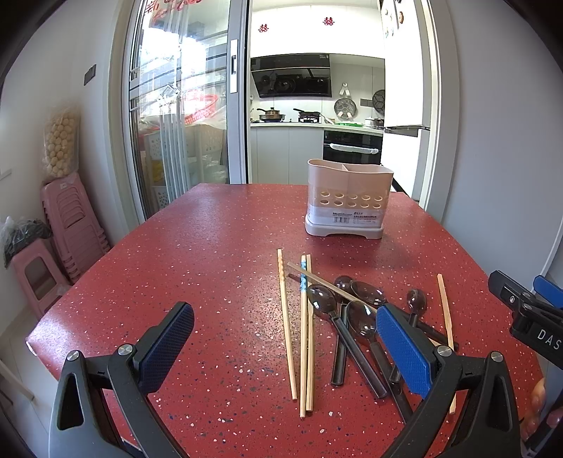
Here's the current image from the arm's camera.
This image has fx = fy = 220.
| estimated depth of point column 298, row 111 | 81.3 in |
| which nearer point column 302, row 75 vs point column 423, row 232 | Point column 423, row 232 |
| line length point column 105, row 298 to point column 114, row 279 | 1.9 in |
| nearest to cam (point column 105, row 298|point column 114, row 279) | Point column 105, row 298 |
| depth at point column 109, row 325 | 7.8 in |
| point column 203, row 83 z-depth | 24.4 in |
